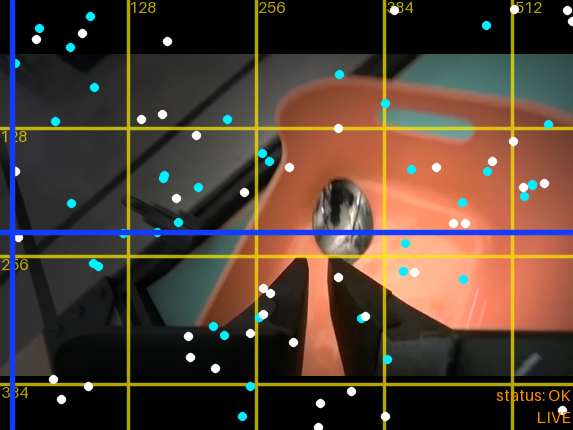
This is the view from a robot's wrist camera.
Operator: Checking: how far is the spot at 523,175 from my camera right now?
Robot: ~13.6 cm
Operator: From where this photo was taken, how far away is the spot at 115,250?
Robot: ~136.4 cm
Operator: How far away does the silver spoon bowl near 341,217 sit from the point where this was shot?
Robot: ~18.1 cm
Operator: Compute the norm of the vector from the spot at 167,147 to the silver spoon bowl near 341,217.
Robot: ~155.4 cm
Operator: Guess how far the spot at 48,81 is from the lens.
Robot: ~221.9 cm
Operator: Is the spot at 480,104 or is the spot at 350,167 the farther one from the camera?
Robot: the spot at 350,167
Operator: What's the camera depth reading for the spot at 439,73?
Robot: ~23.2 cm
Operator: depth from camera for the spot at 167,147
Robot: ~153.0 cm
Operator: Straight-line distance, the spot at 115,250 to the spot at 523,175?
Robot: ~155.1 cm
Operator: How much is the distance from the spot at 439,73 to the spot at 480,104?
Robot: ~13.1 cm
